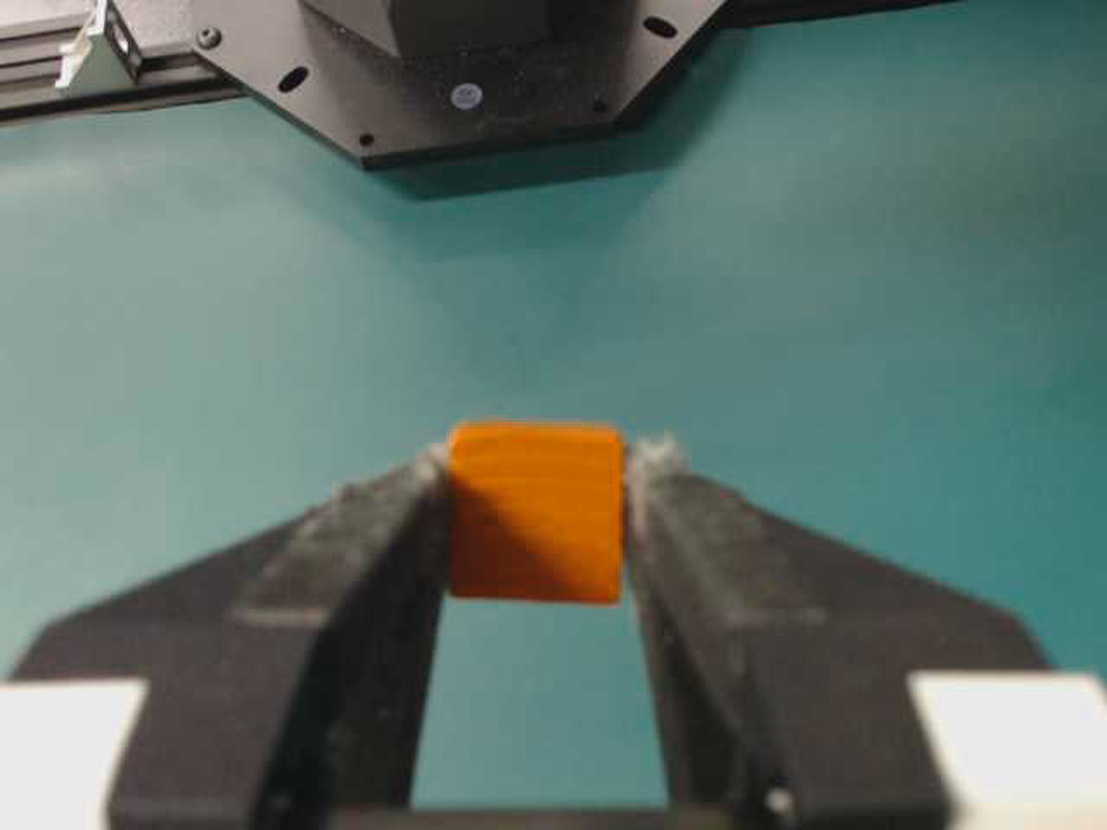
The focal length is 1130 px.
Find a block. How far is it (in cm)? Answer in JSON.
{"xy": [538, 512], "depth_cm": 14.7}
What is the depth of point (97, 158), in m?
0.37
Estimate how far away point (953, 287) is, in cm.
32.2
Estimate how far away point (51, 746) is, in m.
0.07
